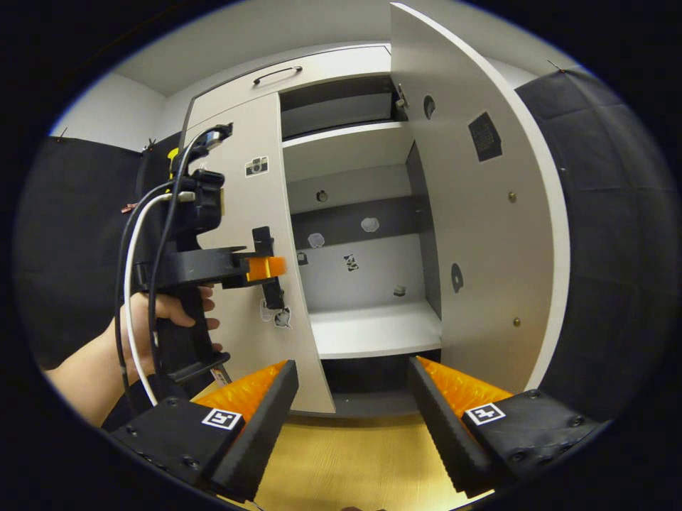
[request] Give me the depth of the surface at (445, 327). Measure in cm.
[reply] 32.3cm.
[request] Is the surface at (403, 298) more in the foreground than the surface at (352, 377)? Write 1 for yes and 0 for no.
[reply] 0
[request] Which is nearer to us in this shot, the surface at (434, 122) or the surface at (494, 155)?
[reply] The surface at (494, 155).
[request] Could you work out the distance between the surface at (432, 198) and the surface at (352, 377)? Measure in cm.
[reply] 52.4cm.
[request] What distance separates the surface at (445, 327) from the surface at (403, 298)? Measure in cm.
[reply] 29.0cm.
